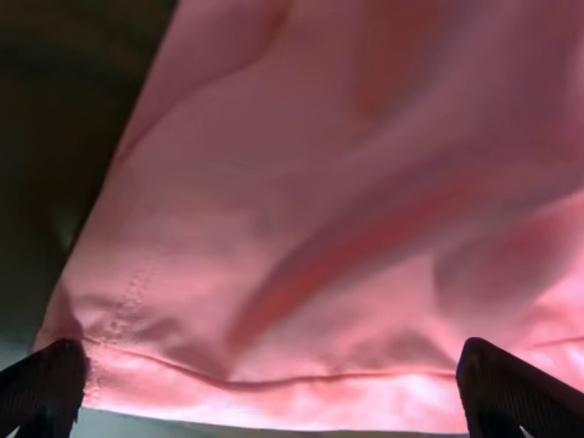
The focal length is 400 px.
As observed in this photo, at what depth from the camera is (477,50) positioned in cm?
9.0

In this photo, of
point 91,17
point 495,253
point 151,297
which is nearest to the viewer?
point 91,17

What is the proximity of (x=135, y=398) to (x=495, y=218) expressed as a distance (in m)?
0.105

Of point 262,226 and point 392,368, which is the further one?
point 392,368

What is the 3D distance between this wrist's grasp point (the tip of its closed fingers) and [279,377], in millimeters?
15

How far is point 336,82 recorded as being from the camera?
8.5cm

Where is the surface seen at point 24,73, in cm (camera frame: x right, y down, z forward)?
(-5.0, -2.8, 7.1)

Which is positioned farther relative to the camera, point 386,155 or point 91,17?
point 386,155

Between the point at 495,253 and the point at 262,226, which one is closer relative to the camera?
the point at 262,226

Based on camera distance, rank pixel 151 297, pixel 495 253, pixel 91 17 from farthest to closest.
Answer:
pixel 495 253, pixel 151 297, pixel 91 17

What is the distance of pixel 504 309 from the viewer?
4.78 inches

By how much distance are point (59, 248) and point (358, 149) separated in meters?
0.071

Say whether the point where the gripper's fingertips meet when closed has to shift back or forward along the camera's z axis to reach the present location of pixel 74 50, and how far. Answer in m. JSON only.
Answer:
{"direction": "back", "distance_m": 0.023}

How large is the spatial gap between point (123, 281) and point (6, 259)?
2.6 centimetres

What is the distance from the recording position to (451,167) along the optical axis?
0.100m

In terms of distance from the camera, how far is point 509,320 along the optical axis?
12.5 cm

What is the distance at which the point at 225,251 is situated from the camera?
9.3 centimetres

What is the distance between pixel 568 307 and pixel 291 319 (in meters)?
0.094

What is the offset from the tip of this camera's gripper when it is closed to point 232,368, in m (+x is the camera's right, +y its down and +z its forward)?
(-0.008, 0.005, 0.008)

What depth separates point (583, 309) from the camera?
13.5cm

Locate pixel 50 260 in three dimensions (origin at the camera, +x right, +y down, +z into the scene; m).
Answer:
(-0.055, 0.009, 0.085)

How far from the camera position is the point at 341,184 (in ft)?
0.311

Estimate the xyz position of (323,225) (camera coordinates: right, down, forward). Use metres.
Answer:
(0.007, 0.002, 0.098)

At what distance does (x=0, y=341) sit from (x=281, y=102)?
8.7 cm

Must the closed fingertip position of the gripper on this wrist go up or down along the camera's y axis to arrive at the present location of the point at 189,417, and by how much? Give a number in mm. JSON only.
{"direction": "down", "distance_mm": 19}

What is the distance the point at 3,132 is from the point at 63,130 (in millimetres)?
11

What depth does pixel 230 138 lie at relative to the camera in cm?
8.3
